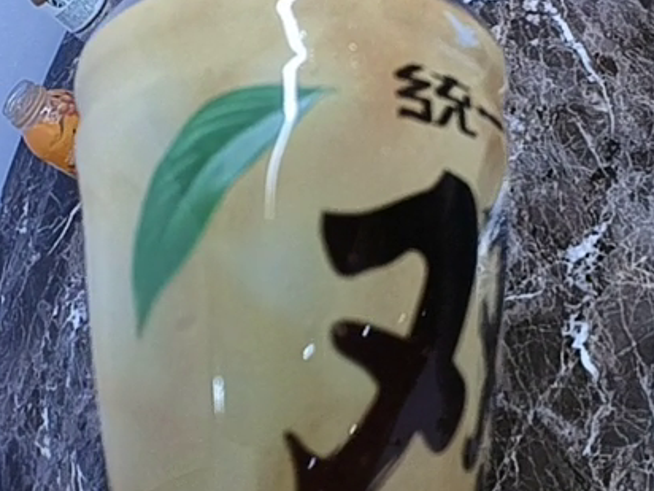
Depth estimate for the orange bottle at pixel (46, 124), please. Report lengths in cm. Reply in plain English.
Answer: The distance from the camera to the orange bottle at pixel (46, 124) is 38.9 cm.
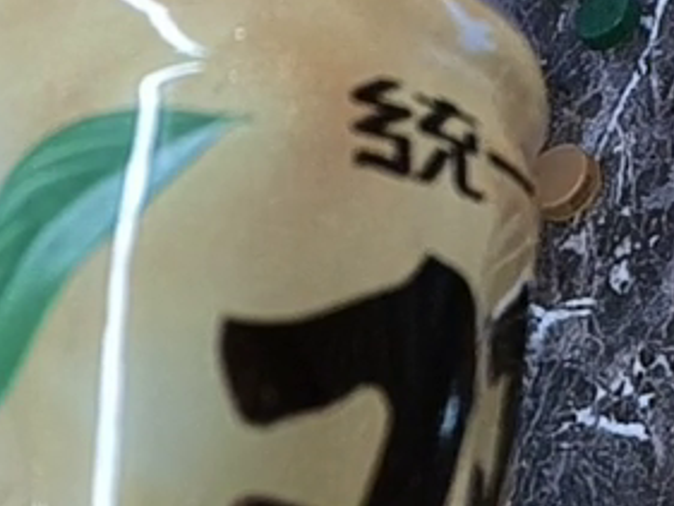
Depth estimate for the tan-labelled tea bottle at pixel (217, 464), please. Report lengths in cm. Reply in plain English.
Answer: The distance from the camera to the tan-labelled tea bottle at pixel (217, 464) is 5.4 cm.
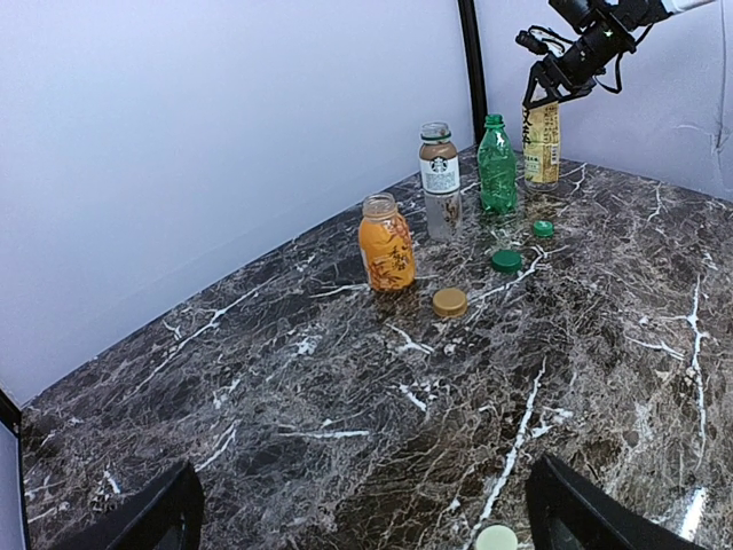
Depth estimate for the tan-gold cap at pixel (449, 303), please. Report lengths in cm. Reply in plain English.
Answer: The distance from the camera to the tan-gold cap at pixel (449, 303) is 43.5 cm.
